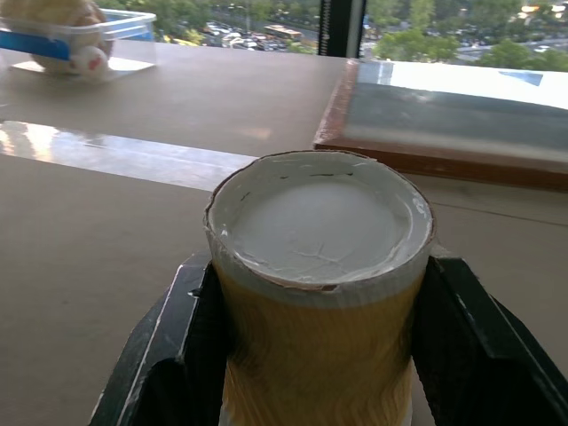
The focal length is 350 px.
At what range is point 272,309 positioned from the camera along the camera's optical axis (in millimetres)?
66

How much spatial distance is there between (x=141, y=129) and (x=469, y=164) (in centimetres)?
24.8

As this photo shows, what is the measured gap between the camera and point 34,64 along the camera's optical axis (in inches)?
19.08

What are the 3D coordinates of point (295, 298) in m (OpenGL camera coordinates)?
(0.003, -0.015, -0.063)

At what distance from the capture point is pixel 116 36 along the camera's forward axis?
43.8cm

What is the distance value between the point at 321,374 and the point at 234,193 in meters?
0.044

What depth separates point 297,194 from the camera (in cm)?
8.7

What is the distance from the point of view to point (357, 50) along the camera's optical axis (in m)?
0.694

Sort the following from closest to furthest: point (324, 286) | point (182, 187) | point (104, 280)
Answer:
point (324, 286)
point (104, 280)
point (182, 187)

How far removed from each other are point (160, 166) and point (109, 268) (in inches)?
3.98

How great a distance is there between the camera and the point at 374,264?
0.220ft

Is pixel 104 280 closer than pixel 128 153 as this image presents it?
Yes

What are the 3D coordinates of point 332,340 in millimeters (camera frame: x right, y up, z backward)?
(10, -24, -66)

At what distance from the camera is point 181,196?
8.03 inches

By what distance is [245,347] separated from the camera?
75 millimetres

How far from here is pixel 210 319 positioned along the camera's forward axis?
7.2cm

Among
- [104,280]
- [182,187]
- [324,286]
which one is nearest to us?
[324,286]

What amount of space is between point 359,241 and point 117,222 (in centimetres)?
14.8

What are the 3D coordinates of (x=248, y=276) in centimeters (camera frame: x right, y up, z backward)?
(-0.5, -1.2, -6.7)

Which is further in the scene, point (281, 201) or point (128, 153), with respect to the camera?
point (128, 153)

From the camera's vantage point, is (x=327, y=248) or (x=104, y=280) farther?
(x=104, y=280)

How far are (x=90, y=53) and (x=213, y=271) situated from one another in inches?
17.30
